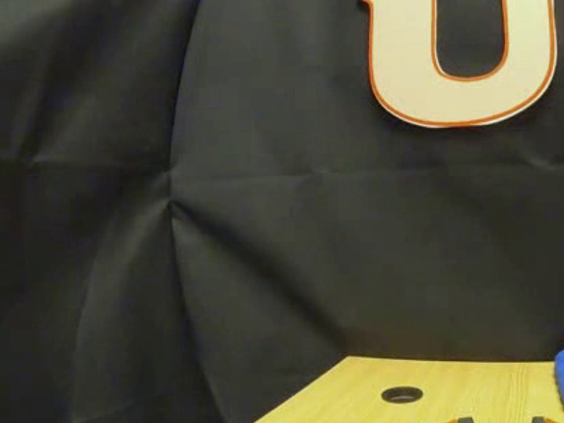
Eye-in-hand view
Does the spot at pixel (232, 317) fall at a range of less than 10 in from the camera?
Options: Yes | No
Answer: No
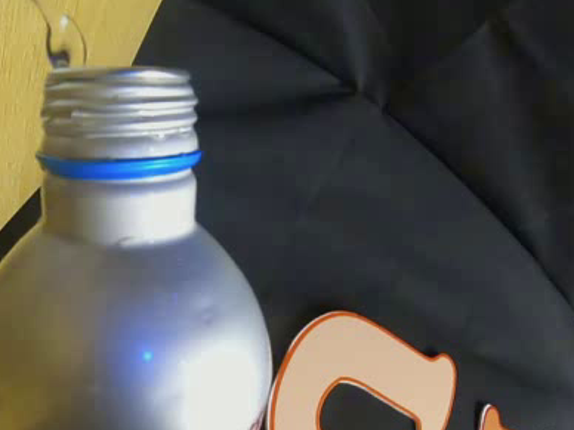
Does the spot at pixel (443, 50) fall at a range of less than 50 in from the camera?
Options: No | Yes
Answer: Yes
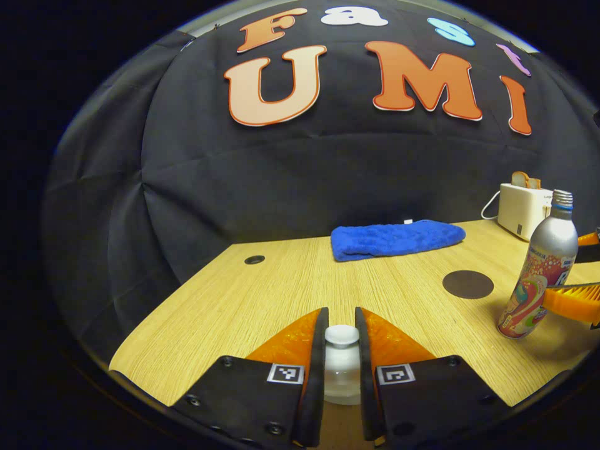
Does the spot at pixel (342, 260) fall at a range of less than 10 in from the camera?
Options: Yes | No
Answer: No
